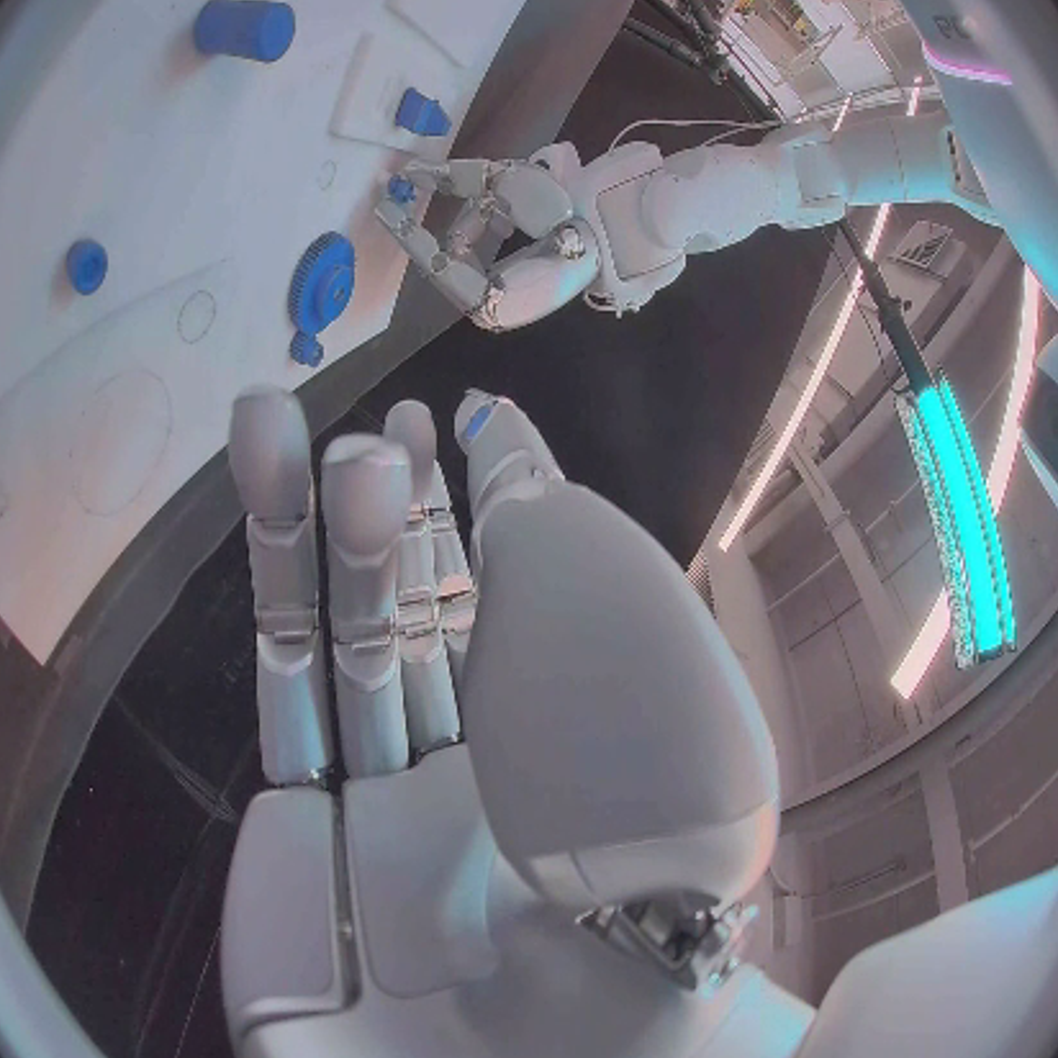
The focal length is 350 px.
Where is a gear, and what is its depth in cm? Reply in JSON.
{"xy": [319, 288], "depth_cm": 19.1}
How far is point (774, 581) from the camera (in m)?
2.44
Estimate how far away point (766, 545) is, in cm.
264.8
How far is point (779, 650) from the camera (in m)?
1.98
